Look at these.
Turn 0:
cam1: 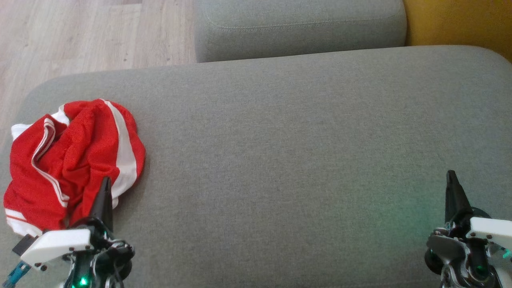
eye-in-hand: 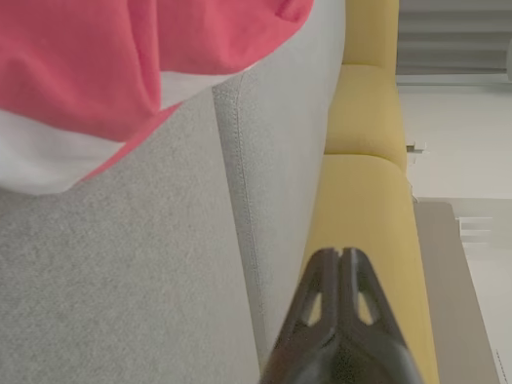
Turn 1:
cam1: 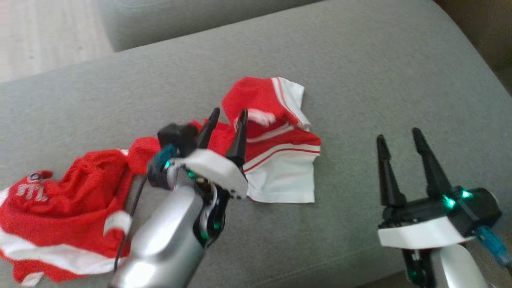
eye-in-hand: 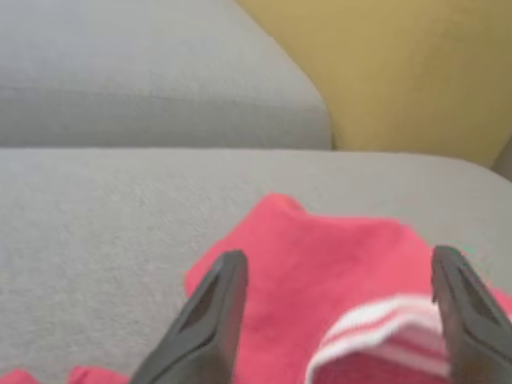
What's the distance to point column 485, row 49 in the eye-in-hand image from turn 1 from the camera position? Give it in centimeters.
around 65.0 cm
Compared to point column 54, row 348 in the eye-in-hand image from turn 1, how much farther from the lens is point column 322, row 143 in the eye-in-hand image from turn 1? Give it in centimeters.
around 51.3 cm
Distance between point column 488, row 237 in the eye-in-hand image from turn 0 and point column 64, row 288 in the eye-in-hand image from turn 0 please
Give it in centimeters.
around 223.3 cm
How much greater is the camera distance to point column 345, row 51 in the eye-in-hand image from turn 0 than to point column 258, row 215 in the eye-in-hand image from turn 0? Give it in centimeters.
around 211.6 cm
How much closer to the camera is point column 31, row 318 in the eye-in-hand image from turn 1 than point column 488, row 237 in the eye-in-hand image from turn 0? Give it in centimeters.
186.7 cm
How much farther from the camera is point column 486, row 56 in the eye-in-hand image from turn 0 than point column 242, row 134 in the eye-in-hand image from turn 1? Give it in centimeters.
296.0 cm
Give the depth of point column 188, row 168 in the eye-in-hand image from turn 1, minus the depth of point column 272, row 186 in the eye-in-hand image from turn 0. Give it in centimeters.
-37.6 cm
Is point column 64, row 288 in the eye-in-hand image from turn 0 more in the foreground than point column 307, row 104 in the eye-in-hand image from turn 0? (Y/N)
Y
